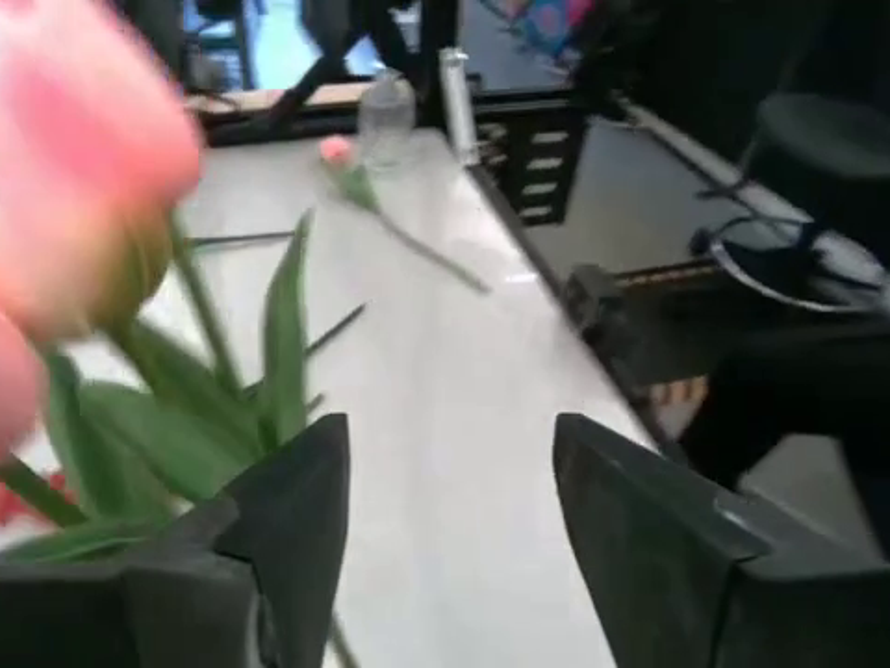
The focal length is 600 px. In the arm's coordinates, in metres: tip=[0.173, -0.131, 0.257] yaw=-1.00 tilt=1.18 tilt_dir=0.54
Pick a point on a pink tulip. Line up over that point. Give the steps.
Pink tulip: at (47, 140)
Spot straight below the gripper: below the picture
Error right in the picture ≈ -0.069 m
Error up in the picture ≈ 0.024 m
Picture right, in the arm's axes = (cos(yaw), sin(yaw)) = (cos(-1.00), sin(-1.00)) = (0.540, -0.841)
Picture up, in the arm's axes = (-sin(yaw), cos(yaw)) = (0.841, 0.540)
Move = error right × picture right + error up × picture up = -0.069 × (0.540, -0.841) + 0.024 × (0.841, 0.540) = (-0.017, 0.071) m
New position = tip + move = (0.173, -0.131) + (-0.017, 0.071) = (0.156, -0.060) m
Distance to move = √((-0.017)² + 0.071²) = 0.073 m
Already lined up (within 0.02 m)? 0.073 ≥ 0.02, so no
